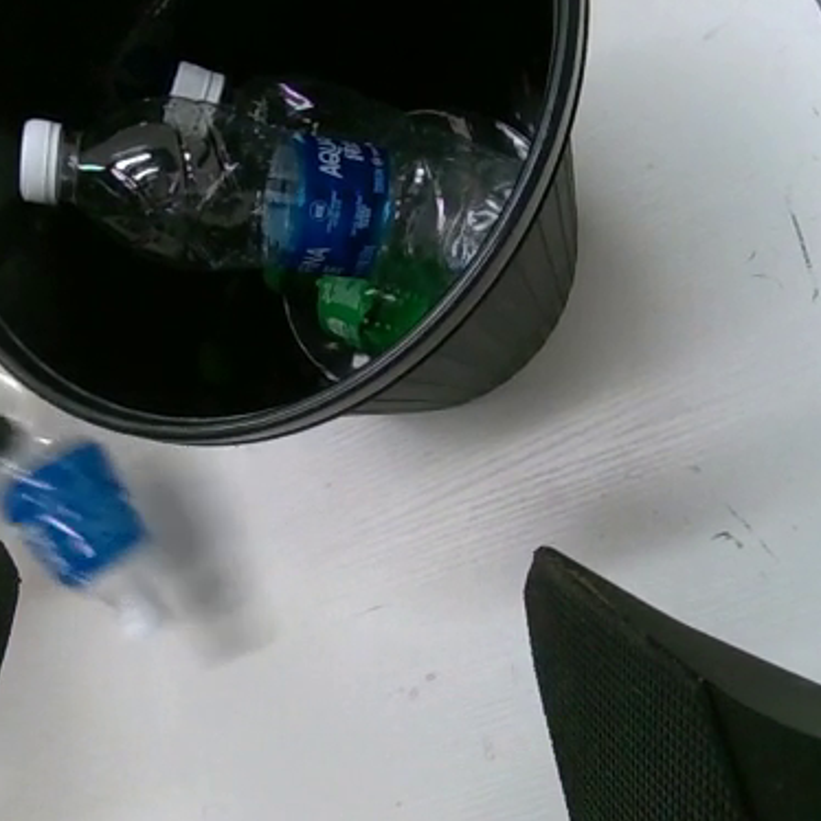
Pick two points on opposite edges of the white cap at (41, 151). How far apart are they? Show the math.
Real size ≈ 3.2 cm
Opposite edges: (38, 203), (43, 120)
Size in the image = √((43 − 38)² + (203 − 120)²) = 83 px
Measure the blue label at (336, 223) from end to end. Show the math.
Real size ≈ 5.4 cm
Opposite edges: (330, 274), (346, 141)
Size in the image = √((346 − 330)² + (274 − 141)²) = 134 px
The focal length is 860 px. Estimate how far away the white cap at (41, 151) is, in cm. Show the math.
Distance = focal length × real size / size in the image = 860 × 3.2 / 83 = 33.2 cm
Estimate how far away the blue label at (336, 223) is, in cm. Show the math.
Distance = focal length × real size / size in the image = 860 × 5.4 / 134 = 34.7 cm
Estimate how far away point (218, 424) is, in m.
0.266
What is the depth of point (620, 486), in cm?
47.4
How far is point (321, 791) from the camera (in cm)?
54.1
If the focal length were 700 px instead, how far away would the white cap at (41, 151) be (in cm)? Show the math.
Distance = focal length × real size / size in the image = 700 × 3.2 / 83 = 27.0 cm
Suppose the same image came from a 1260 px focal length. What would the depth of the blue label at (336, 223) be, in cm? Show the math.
Distance = focal length × real size / size in the image = 1260 × 5.4 / 134 = 50.8 cm
